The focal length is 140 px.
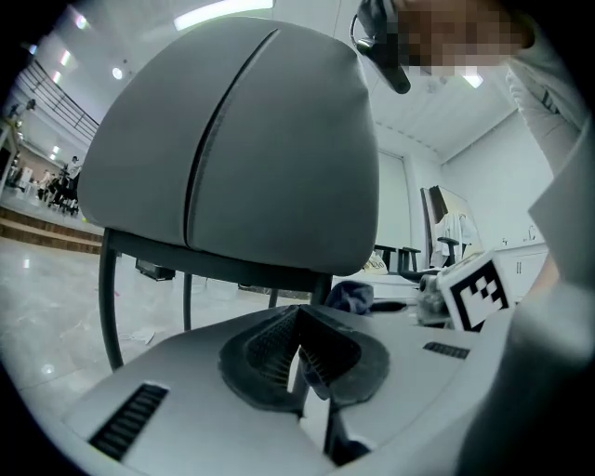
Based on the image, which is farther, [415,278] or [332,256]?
[415,278]

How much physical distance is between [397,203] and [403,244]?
2.318ft

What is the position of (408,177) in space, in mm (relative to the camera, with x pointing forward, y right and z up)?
(2075, 2038, 1113)

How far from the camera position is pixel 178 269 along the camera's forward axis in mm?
159

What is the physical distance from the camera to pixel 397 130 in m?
1.94

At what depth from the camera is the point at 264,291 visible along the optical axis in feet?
5.01

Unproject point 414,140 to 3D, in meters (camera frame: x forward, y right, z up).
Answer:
(2.004, 2.339, 1.946)

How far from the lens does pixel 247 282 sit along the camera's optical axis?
0.583ft

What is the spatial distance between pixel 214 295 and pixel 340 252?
1244 millimetres

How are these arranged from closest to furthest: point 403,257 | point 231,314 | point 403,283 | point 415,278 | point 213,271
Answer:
1. point 213,271
2. point 231,314
3. point 415,278
4. point 403,283
5. point 403,257

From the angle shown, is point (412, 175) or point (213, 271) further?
point (412, 175)

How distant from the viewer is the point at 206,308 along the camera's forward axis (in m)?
0.82

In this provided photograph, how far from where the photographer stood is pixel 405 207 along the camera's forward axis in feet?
6.67

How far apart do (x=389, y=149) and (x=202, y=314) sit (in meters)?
3.50

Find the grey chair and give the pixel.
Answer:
(242,139)

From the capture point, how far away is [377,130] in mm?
1976

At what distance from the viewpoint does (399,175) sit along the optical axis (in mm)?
2144

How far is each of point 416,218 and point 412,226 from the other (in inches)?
5.41
